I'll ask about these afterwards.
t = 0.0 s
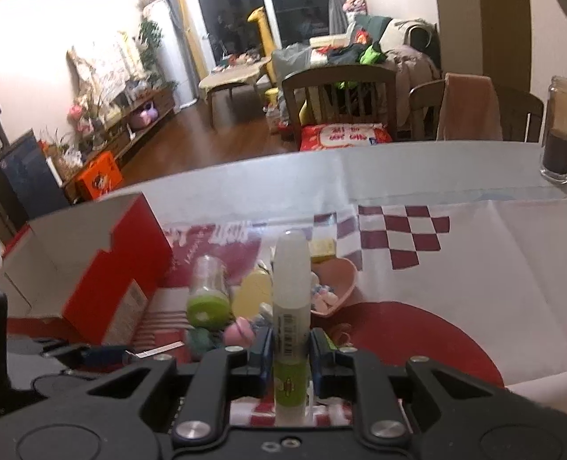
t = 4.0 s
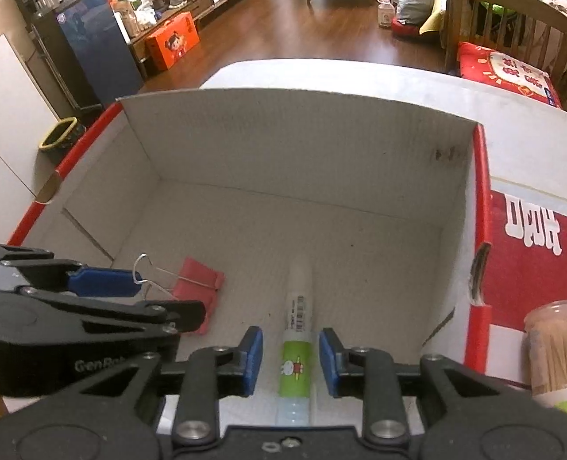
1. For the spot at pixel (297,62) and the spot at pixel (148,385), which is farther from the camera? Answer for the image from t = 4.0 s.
The spot at pixel (297,62).
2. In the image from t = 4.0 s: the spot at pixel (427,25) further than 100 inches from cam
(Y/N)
N.
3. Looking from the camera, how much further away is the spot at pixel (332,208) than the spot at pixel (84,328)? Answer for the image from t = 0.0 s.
7.8 inches.
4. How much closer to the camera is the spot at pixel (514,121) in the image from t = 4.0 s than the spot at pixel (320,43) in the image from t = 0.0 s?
138.0 inches.
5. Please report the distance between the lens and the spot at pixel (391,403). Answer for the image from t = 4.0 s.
2.5 inches.
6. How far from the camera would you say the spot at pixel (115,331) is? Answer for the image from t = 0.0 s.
12.3 inches.
